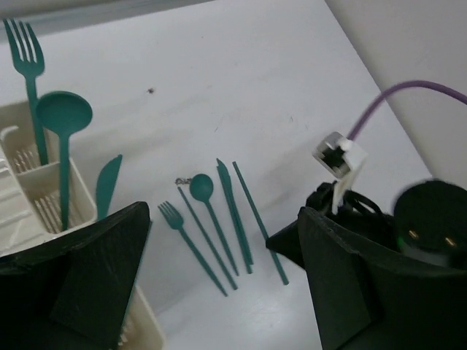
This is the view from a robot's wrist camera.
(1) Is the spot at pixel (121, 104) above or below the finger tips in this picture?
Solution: The spot at pixel (121, 104) appears above the finger tips in the picture.
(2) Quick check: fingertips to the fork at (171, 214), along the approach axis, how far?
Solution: 15.5 centimeters from the fingertips.
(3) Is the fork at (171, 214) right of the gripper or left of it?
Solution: Left, no doubt.
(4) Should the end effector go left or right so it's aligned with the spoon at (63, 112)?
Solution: That's left.
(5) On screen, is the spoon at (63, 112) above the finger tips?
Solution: Yes.
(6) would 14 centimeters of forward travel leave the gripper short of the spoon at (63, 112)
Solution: no
